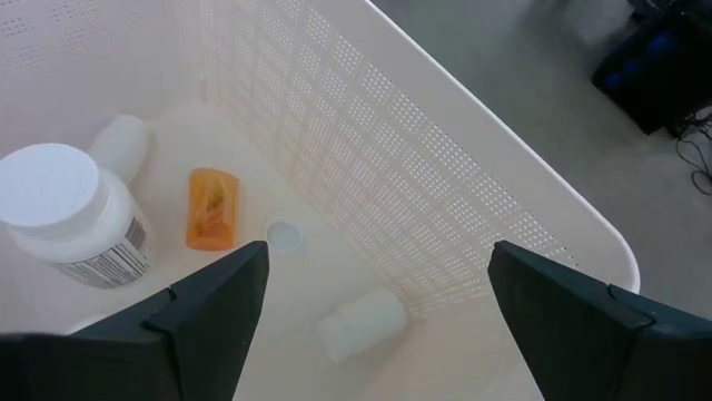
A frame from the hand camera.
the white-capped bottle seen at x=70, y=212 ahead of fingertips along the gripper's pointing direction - 0.072 m
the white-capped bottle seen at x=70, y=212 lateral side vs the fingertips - left
